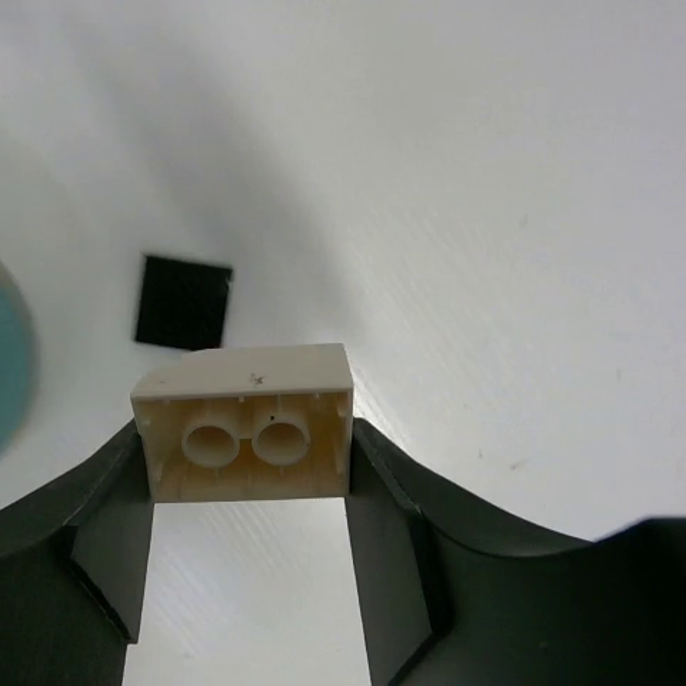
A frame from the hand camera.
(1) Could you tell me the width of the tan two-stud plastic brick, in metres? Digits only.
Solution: 0.045
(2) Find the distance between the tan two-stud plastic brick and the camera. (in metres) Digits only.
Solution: 0.120
